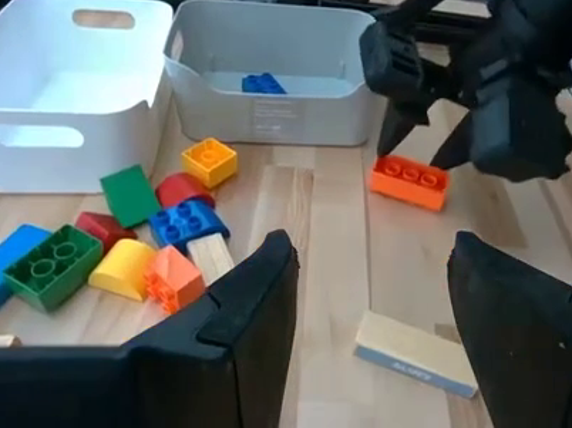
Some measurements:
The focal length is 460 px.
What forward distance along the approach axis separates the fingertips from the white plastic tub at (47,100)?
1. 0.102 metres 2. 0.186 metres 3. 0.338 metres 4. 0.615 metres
3.
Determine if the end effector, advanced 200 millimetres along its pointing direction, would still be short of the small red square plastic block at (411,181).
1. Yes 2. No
1.
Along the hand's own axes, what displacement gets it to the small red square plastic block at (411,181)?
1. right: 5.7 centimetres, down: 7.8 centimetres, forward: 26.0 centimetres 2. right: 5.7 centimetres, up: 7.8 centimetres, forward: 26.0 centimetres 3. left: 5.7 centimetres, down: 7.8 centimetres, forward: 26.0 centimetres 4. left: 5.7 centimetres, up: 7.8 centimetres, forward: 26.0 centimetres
1.
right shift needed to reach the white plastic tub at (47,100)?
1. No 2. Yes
1.
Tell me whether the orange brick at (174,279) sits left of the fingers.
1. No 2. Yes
2.
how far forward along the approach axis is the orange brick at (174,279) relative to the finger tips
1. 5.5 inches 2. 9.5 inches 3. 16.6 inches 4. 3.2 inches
1.
